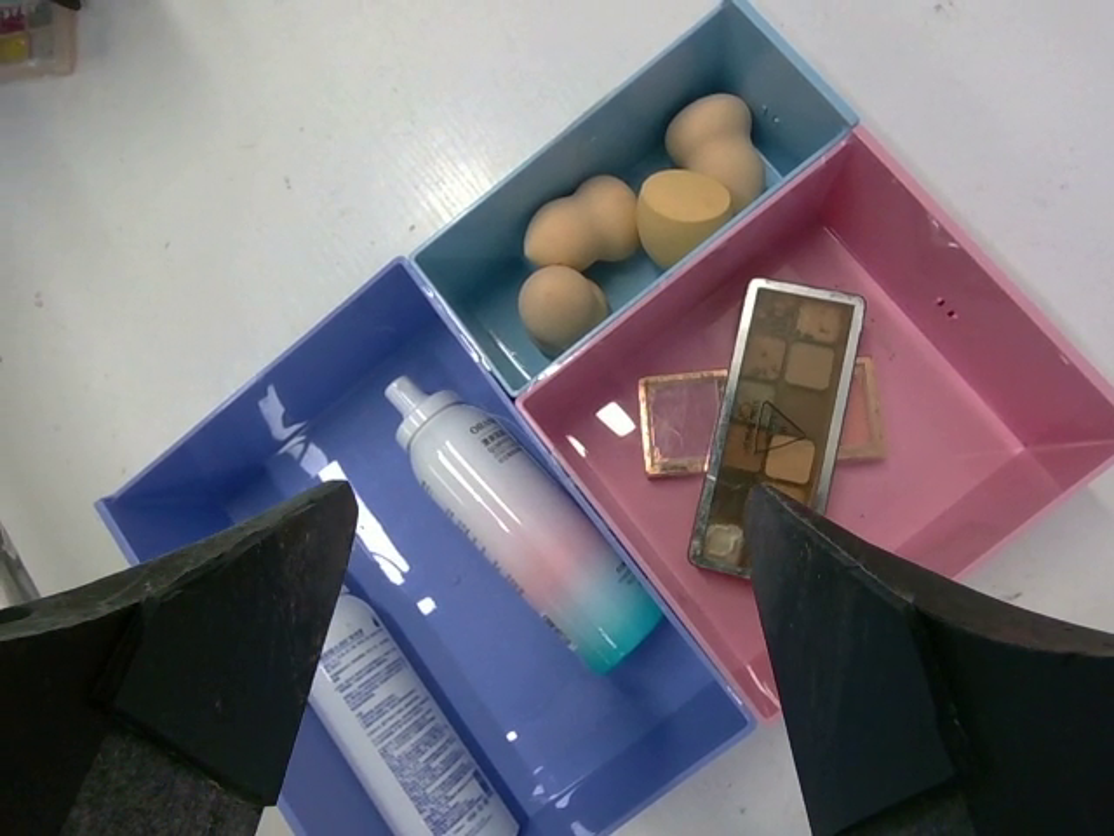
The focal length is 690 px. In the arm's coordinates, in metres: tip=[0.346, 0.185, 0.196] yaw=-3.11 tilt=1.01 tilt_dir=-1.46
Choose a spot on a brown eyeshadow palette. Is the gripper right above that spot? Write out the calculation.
Brown eyeshadow palette: at (778, 427)
Going straight down, the gripper lands at: (595, 502)
Error right in the picture ≈ 0.074 m
Error up in the picture ≈ 0.033 m
Picture right, in the arm's axes = (cos(yaw), sin(yaw)) = (cos(-3.11), sin(-3.11)) = (-1.000, -0.032)
Picture up, in the arm's axes = (-sin(yaw), cos(yaw)) = (0.032, -1.000)
Move = error right × picture right + error up × picture up = 0.074 × (-1.000, -0.032) + 0.033 × (0.032, -1.000) = (-0.073, -0.035) m
Goal = tip + move = (0.346, 0.185) + (-0.073, -0.035) = (0.273, 0.150) m
Length of the move = √((-0.073)² + (-0.035)²) = 0.081 m
Lined up (within 0.02 m)? 0.081 ≥ 0.02, so no
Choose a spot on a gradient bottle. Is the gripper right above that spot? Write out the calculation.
Gradient bottle: at (516, 514)
Going straight down, the gripper lands at: (595, 502)
Error right in the picture ≈ -0.036 m
Error up in the picture ≈ -0.005 m
Picture right, in the arm's axes = (cos(yaw), sin(yaw)) = (cos(-3.11), sin(-3.11)) = (-1.000, -0.032)
Picture up, in the arm's axes = (-sin(yaw), cos(yaw)) = (0.032, -1.000)
Move = error right × picture right + error up × picture up = -0.036 × (-1.000, -0.032) + (-0.005) × (0.032, -1.000) = (0.036, 0.006) m
Goal = tip + move = (0.346, 0.185) + (0.036, 0.006) = (0.382, 0.191) m
Length of the move = √(0.036² + 0.006²) = 0.036 m
Lined up (within 0.02 m)? 0.036 ≥ 0.02, so no
